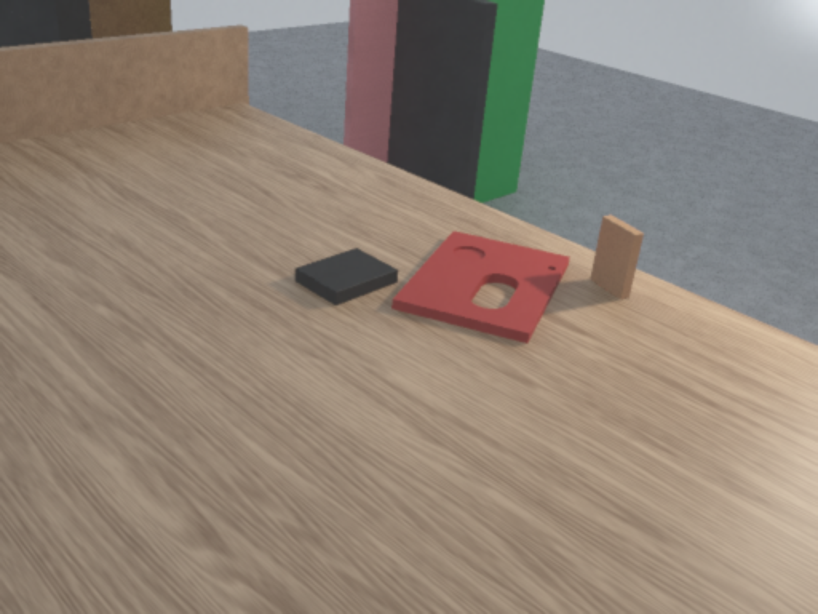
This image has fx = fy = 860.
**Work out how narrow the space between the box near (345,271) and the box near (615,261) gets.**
23.2 centimeters

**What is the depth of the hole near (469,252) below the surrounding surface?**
0.4 centimeters

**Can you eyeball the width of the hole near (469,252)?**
3.9 centimeters

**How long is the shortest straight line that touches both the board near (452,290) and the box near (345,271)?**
1.7 centimeters

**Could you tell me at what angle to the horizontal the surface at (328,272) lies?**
0°

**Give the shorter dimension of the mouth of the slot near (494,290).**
4.2 centimeters

